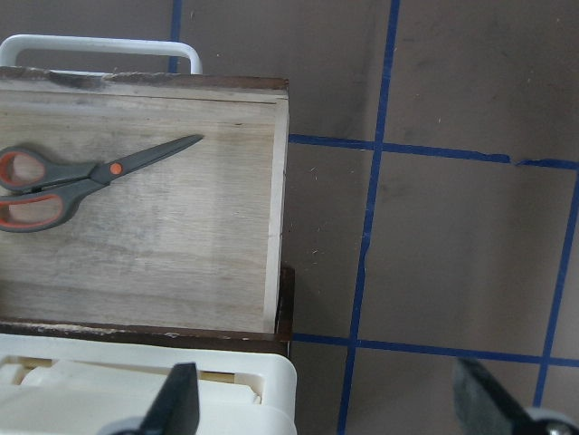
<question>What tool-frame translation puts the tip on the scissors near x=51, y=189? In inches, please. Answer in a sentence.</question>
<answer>Go 8.9 in left, 2.4 in up and 8.5 in forward.</answer>
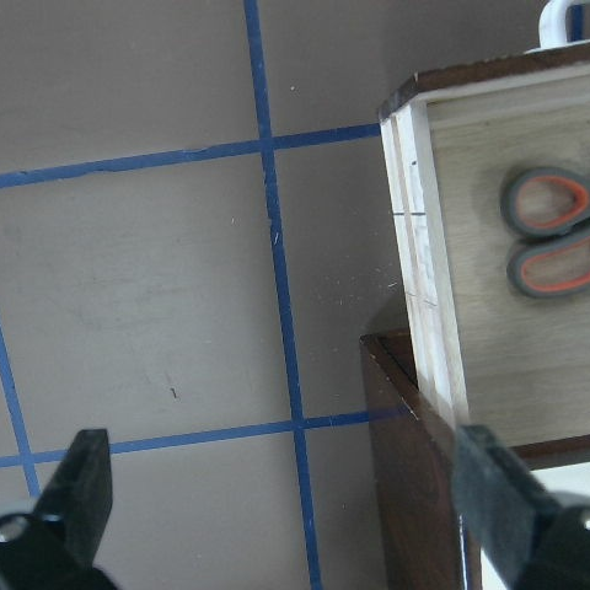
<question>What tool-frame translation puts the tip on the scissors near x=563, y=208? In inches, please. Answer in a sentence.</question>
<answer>Go 6.8 in right, 2.0 in up and 7.7 in forward.</answer>
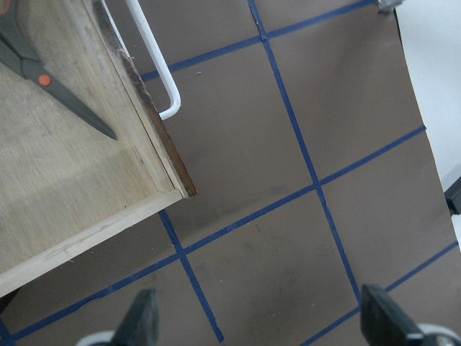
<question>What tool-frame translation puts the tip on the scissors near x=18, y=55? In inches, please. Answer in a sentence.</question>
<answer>Go 8.0 in left, 5.8 in up and 5.8 in forward.</answer>
